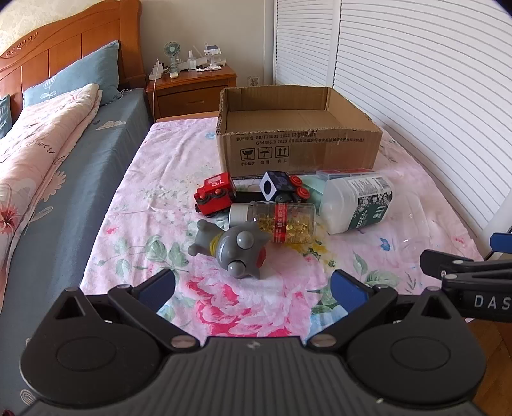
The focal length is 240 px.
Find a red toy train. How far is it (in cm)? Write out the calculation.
Position in the image: (214, 197)
Edges: (196, 203), (234, 186)
Apparent span = √((234 − 196)² + (203 − 186)²) = 42 px
Actual span ≈ 5.2 cm
Distance = focal length × actual span ÷ apparent span = 240 × 5.2 ÷ 42 = 29.7 cm
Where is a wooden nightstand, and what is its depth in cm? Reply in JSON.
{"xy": [194, 91], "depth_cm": 109.2}
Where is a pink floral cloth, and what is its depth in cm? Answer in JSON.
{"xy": [148, 230], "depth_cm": 29.2}
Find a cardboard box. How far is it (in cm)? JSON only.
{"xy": [283, 140], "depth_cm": 31.5}
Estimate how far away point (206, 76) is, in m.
1.058
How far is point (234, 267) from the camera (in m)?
0.219
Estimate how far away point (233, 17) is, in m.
1.132
